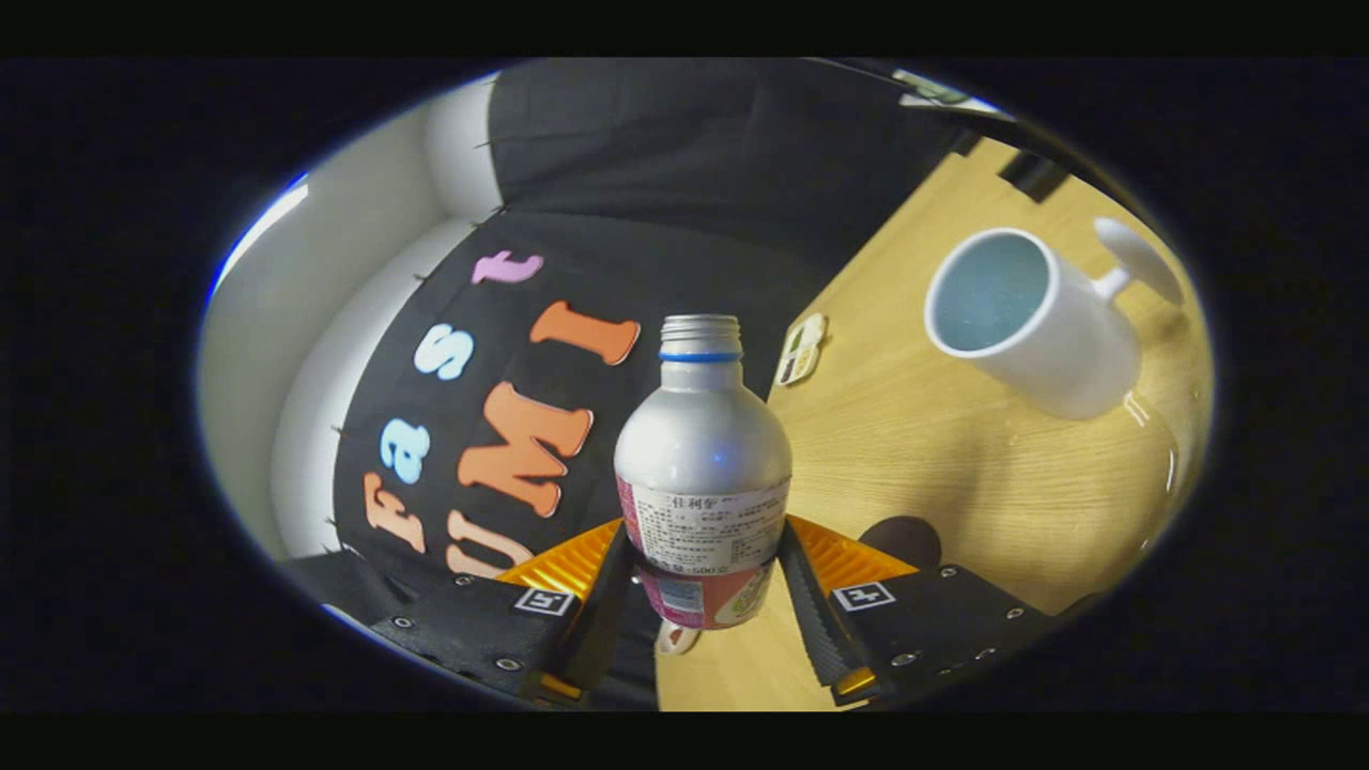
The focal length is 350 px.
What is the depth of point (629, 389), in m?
0.919
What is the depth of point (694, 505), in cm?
10.0
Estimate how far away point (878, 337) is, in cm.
33.5
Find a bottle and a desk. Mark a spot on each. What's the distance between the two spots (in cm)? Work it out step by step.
Bottle: at (702, 471), depth ≈ 9.8 cm
Desk: at (941, 482), depth ≈ 18.9 cm
Gap in the image plane ≈ 17.3 cm
Depth gap = 18.9 - 9.8 = 9.1 cm
Straight-line distance = √(gap in the image plane² + depth gap²) = √(17.3² + 9.1²) = 19.5 cm
